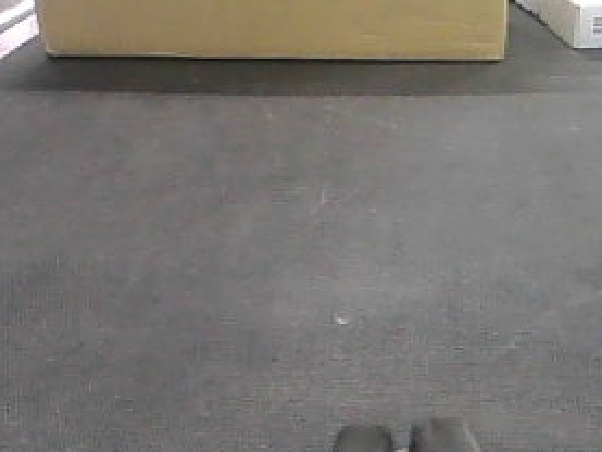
[request] From this vantage point, how far off is the spot at pixel (509, 159)?
[reply] Approximately 30.1 in
[request] distance the spot at pixel (509, 159) and the spot at pixel (140, 57)
[reply] Approximately 18.1 in
[request] how far between the spot at pixel (379, 33) and the spot at pixel (474, 16)
[reply] Approximately 3.7 in
[request] How far into the scene is the spot at pixel (474, 16), counting from the camera?
[reply] Approximately 40.1 in
[request] i need the depth for the spot at pixel (179, 57)
[reply] Approximately 42.5 in
